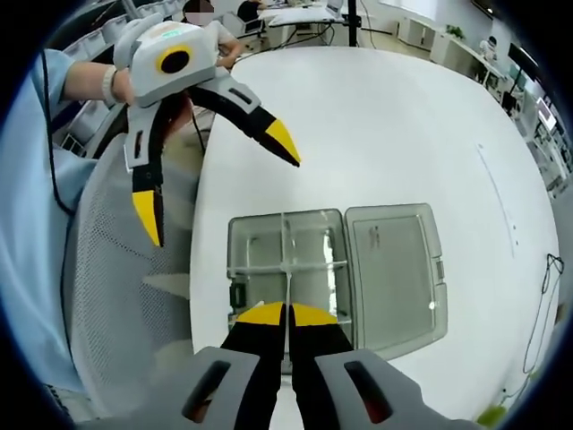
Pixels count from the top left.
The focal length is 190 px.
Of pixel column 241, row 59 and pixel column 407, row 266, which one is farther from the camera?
Pixel column 241, row 59
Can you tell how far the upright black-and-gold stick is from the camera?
This photo doesn't show any upright black-and-gold stick.
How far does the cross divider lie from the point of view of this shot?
Approx. 8.3 inches
